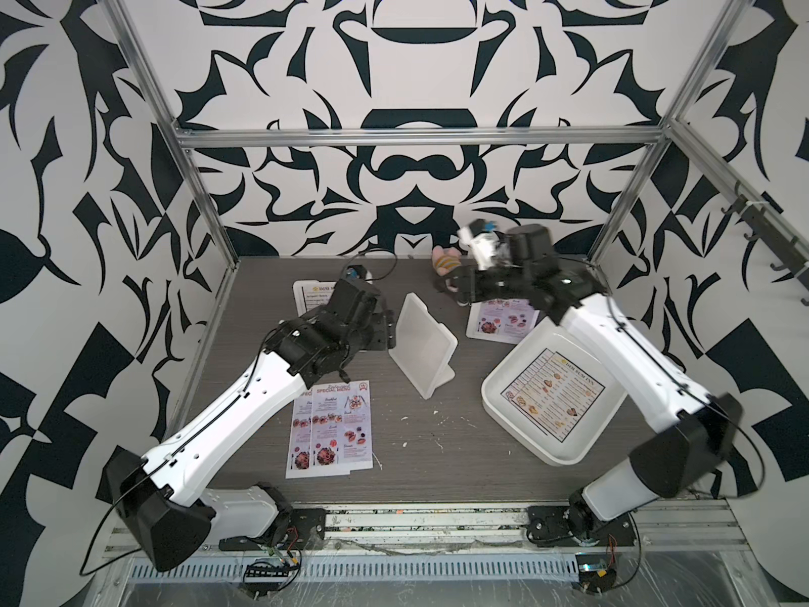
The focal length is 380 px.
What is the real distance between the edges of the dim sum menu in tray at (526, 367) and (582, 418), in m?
0.168
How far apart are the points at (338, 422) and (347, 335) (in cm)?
42.6
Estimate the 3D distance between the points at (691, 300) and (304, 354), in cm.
88.2
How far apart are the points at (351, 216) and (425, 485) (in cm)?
75.5
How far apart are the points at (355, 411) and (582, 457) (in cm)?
49.6
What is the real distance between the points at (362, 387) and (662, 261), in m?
0.823
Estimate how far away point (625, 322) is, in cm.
50.4
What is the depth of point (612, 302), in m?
0.525
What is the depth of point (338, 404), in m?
0.921
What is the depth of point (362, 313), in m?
0.545
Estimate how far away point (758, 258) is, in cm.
73.8
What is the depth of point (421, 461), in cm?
84.7
